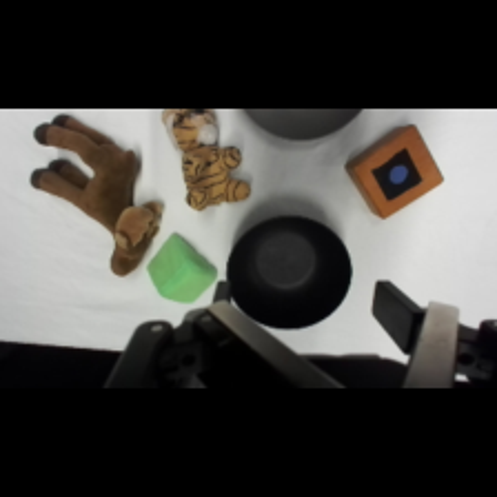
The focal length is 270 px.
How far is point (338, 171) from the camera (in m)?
0.40
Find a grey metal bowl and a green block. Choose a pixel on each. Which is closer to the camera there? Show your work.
Grey metal bowl: pixel (300, 120), depth: about 36.4 cm
Green block: pixel (180, 269), depth: about 40.6 cm
Comparison: 36.4 < 40.6
Closer: grey metal bowl
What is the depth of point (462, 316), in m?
0.46
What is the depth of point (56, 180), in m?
0.37
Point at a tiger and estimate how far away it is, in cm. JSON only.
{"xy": [207, 160], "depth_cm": 34.6}
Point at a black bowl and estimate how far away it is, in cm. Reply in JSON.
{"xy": [289, 269], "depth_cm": 44.4}
